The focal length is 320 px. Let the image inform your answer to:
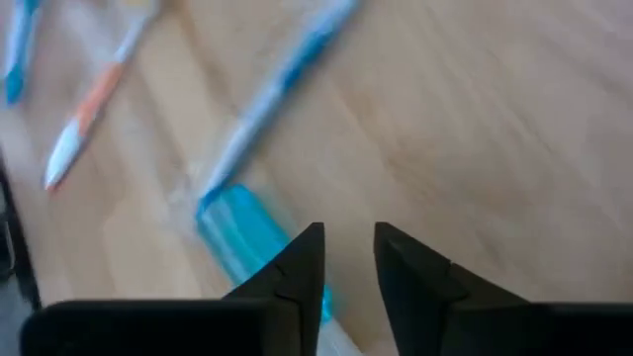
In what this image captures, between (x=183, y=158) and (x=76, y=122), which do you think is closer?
(x=183, y=158)

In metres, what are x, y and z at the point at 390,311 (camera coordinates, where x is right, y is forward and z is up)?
(0.020, 0.089, -0.037)

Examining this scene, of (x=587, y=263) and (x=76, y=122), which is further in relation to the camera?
(x=76, y=122)

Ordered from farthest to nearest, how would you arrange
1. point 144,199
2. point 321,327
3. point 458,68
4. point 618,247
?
1. point 144,199
2. point 321,327
3. point 458,68
4. point 618,247

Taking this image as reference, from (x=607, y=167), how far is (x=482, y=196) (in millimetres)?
35

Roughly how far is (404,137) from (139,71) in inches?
6.72

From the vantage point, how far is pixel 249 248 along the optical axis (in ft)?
0.488

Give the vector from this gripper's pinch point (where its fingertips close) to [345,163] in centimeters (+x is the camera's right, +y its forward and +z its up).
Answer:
(0.1, 2.5, 2.5)

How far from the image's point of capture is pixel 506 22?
0.109m

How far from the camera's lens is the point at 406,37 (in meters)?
0.125

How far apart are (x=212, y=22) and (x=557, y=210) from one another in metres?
0.179

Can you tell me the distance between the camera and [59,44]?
0.243 metres

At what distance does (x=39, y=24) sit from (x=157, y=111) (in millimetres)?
171

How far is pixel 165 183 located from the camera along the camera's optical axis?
0.184m

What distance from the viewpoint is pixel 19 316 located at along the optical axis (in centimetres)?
24.8

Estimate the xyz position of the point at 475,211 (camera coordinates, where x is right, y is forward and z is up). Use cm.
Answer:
(5.5, 11.2, -1.1)

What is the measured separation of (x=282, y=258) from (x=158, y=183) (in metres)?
0.140

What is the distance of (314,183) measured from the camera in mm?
141

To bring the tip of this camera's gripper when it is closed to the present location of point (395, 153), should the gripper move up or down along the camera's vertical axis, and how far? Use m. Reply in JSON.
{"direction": "up", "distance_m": 0.029}

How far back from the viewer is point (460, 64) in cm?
11.5

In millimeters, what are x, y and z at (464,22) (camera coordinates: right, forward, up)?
(53, 115, 57)

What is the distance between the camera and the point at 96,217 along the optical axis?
8.42 inches

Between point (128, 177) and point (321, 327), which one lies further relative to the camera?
point (128, 177)

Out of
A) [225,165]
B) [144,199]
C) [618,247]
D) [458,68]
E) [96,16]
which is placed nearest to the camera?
[618,247]

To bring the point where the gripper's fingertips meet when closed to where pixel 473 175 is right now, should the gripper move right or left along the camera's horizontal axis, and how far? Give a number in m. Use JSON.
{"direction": "right", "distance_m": 0.044}

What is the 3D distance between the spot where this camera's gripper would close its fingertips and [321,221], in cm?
3.0

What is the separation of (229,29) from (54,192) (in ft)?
0.627
